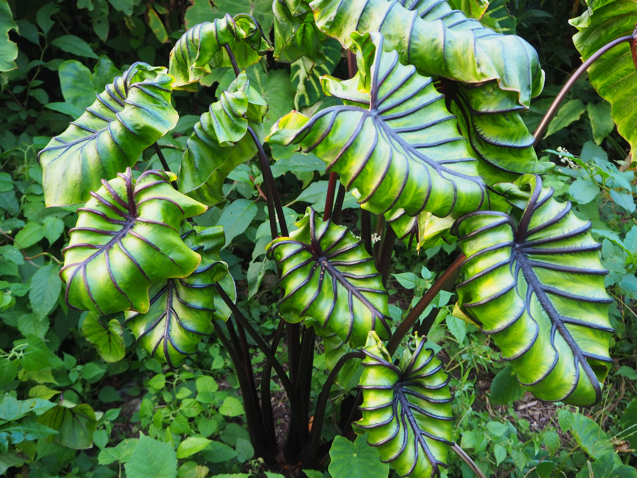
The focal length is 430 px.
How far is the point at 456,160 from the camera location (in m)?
0.60

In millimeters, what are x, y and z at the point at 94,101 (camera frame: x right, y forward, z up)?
(-775, 1476, 475)

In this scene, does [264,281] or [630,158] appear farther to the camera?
[264,281]

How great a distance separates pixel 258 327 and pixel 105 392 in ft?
1.70

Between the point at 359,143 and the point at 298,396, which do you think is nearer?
the point at 359,143

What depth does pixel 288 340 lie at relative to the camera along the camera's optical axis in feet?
3.22

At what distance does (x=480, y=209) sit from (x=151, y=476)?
77cm

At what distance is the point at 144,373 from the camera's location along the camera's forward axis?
4.84 ft

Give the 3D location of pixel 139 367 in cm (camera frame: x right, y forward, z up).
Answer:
(-60, 144, -43)

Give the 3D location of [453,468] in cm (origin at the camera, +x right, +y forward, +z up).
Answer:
(34, 108, -58)

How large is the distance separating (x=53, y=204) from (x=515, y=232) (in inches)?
30.4

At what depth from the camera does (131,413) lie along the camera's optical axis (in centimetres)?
135

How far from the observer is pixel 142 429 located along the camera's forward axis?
4.15ft

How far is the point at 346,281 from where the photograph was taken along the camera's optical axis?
0.74 meters

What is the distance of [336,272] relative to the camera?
2.45 feet

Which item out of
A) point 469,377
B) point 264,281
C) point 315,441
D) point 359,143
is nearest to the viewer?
point 359,143

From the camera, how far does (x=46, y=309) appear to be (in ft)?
3.91

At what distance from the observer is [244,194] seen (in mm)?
1445

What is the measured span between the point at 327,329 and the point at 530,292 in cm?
32

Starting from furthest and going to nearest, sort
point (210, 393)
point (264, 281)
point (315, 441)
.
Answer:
point (264, 281), point (210, 393), point (315, 441)

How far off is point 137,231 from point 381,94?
1.31ft

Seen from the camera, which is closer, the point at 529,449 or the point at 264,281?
the point at 529,449

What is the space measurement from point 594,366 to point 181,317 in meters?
0.62
